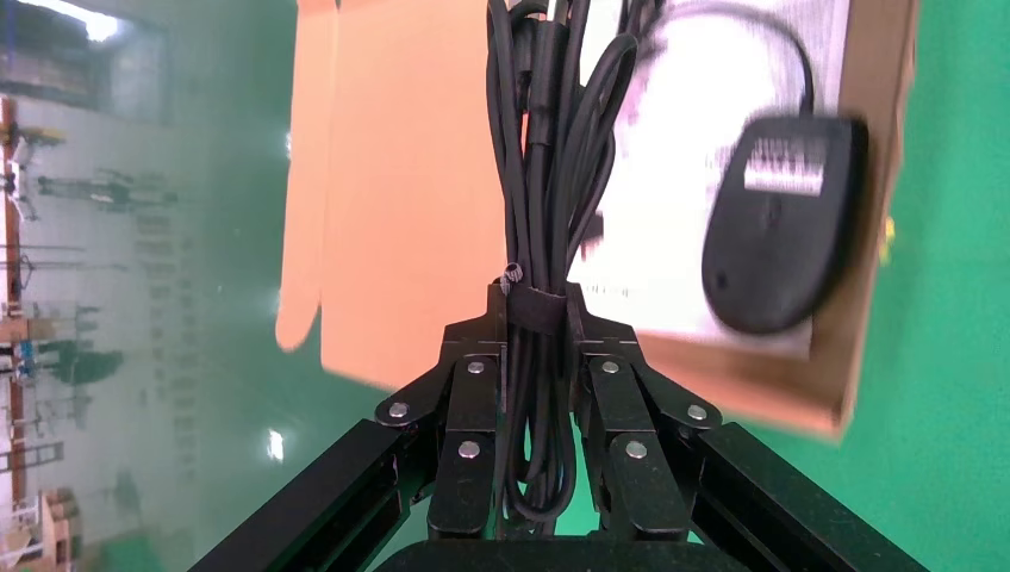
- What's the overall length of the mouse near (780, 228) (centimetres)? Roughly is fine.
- It's 10 cm long.
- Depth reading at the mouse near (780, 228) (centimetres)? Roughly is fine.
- 24 cm.
